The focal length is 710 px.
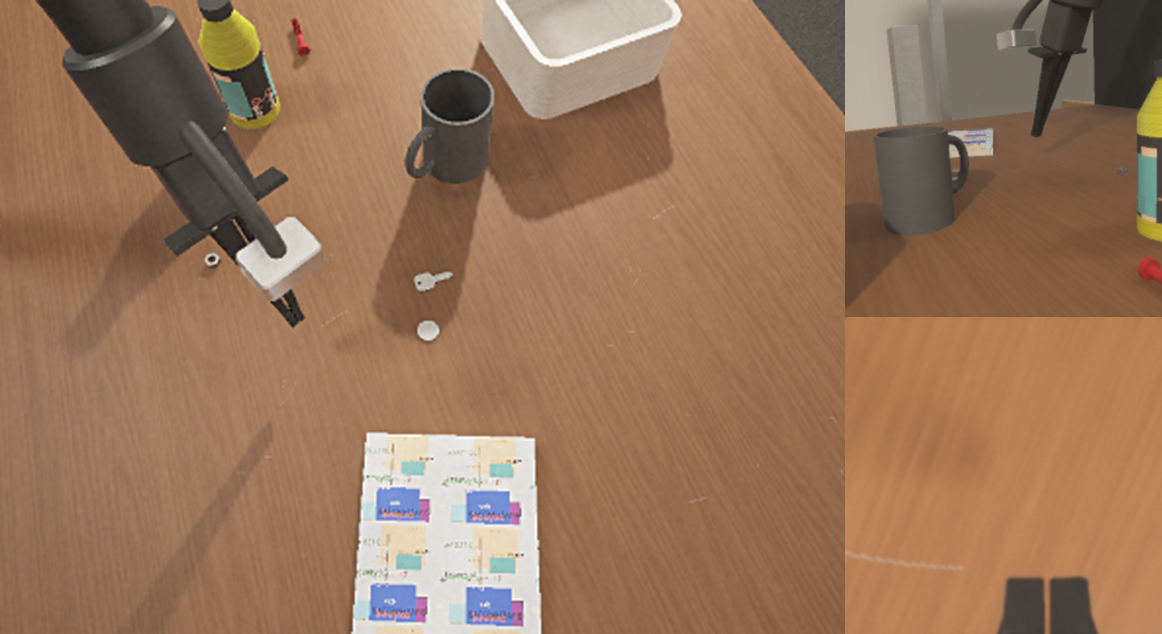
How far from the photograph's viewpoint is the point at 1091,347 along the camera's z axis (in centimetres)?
16.7

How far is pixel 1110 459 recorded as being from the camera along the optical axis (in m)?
0.167

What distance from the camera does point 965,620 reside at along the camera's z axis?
6.62 inches

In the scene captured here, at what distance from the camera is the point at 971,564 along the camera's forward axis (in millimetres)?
168
